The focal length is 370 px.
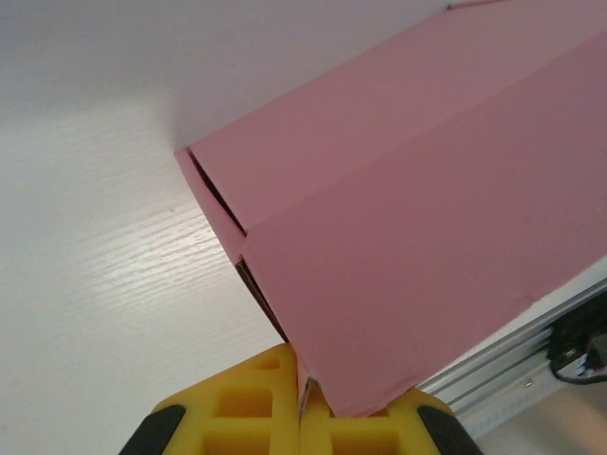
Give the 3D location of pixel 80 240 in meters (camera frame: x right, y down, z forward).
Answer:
(-0.090, 0.005, 0.151)

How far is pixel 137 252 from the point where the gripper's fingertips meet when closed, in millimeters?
105

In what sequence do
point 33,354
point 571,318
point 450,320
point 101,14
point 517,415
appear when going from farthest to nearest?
point 517,415
point 571,318
point 33,354
point 101,14
point 450,320

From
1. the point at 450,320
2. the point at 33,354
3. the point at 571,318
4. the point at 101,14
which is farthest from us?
the point at 571,318

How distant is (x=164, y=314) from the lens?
0.594 feet

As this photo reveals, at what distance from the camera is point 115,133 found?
143mm

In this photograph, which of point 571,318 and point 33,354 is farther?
point 571,318

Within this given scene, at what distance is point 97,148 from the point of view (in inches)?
5.60

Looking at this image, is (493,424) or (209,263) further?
(493,424)

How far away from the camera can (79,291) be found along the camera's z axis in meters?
0.158

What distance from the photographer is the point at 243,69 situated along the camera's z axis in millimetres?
155

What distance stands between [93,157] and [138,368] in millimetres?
108

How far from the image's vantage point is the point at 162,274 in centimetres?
17.2

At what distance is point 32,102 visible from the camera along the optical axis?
128 millimetres

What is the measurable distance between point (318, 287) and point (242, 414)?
2.9cm

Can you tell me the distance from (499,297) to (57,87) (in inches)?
5.95

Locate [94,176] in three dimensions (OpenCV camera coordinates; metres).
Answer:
(-0.081, -0.020, 0.145)

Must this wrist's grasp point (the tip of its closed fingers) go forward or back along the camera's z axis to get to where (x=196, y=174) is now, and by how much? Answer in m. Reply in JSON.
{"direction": "forward", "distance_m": 0.046}

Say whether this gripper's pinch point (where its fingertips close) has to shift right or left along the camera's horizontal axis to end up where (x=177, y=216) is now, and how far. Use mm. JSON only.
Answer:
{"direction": "left", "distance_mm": 57}

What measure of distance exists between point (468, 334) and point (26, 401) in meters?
0.193

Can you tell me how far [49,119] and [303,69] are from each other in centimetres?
10.3

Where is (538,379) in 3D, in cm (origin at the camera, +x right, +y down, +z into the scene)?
(26.2, 16.8, 40.6)

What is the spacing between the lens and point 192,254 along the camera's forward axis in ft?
0.574

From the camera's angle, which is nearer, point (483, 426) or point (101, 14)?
point (101, 14)

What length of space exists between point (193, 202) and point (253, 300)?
6.7cm

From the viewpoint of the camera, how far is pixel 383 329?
0.235ft

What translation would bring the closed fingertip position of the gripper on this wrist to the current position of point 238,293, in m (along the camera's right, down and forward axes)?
(-0.035, 0.000, 0.103)
